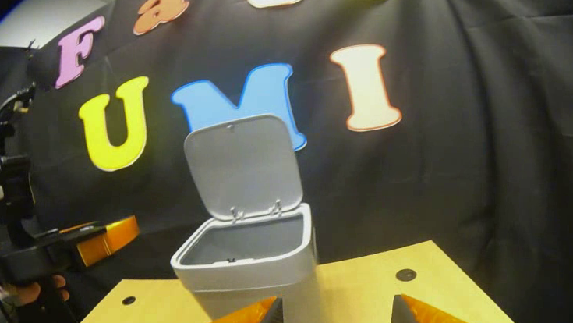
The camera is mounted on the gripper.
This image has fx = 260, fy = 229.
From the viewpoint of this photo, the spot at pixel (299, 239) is 44.8 centimetres away.
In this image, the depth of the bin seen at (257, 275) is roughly 28.0 centimetres.
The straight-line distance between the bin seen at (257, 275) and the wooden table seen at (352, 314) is 32.0 centimetres.
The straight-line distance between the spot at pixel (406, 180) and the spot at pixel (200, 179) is 59.2 centimetres.
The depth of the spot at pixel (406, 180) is 70.7 centimetres.
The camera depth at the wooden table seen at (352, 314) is 43.5 centimetres.
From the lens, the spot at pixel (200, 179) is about 45.3 centimetres away.
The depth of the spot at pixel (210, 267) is 28.1 centimetres.
